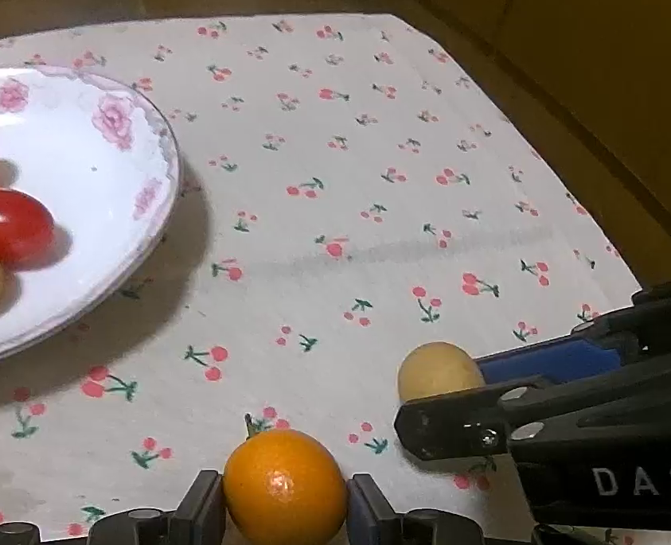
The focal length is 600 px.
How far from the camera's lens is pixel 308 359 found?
0.713 feet

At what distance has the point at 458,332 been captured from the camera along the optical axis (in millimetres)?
242

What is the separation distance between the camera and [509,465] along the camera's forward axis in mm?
205

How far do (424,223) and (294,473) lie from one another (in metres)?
0.169

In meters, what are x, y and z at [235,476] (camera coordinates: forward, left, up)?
(0.141, 0.025, -0.051)

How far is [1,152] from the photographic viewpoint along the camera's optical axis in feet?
0.820

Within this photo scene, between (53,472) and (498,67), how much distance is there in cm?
85.8

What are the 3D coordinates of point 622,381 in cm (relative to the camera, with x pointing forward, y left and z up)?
(11.2, -6.0, -2.1)

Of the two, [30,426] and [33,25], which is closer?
[30,426]

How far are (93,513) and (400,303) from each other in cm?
14.5

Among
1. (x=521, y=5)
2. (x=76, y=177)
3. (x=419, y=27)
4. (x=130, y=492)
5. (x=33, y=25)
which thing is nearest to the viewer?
(x=130, y=492)

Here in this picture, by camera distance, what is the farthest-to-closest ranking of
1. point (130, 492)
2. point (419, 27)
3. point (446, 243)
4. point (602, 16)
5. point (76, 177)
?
1. point (419, 27)
2. point (602, 16)
3. point (446, 243)
4. point (76, 177)
5. point (130, 492)

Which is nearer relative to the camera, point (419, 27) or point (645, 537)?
point (645, 537)

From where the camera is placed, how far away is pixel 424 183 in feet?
0.997

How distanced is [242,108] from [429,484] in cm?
22.2

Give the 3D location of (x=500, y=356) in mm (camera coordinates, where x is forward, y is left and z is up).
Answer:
(188, -54, -26)

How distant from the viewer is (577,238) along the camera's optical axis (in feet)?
0.991

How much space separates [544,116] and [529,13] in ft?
0.505

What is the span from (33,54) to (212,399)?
0.849ft

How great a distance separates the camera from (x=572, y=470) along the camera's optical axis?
100 mm

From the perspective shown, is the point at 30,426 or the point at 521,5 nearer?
the point at 30,426

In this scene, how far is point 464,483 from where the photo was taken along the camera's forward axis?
19.6cm

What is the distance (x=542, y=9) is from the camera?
746mm
